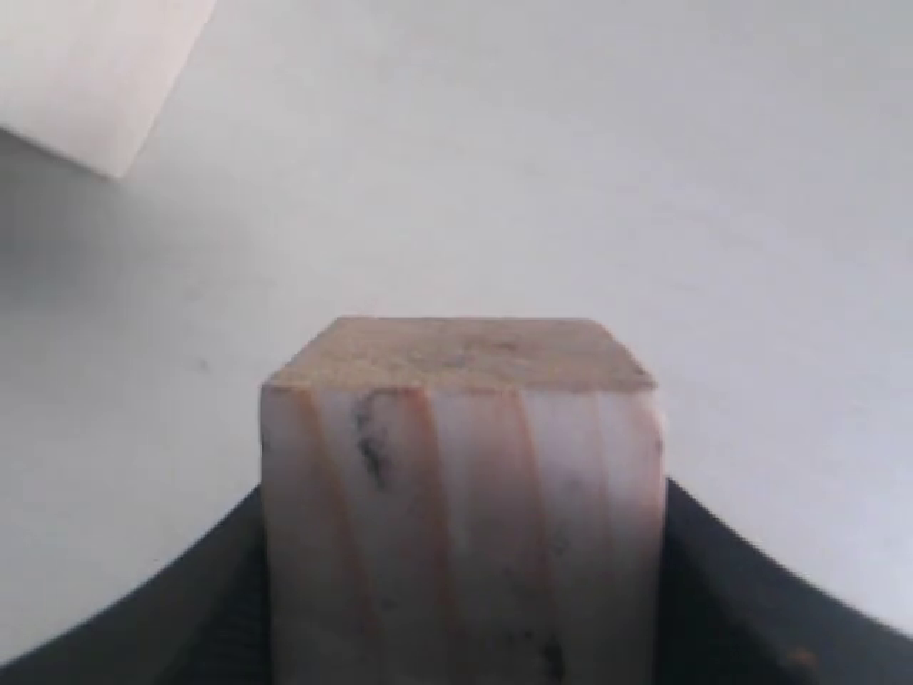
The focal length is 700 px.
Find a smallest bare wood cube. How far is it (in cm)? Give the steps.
Pixel: (464, 484)
Edge pixels: (264, 501), (664, 501)
Apparent size = 664 - 264 = 400 px
Actual size ≈ 4.6 cm
Depth = focal length × actual size / apparent size = 700 × 4.6 / 400 = 8.0 cm
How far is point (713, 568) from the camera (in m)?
0.08
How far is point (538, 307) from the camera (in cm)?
21.1
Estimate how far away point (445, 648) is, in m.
0.07
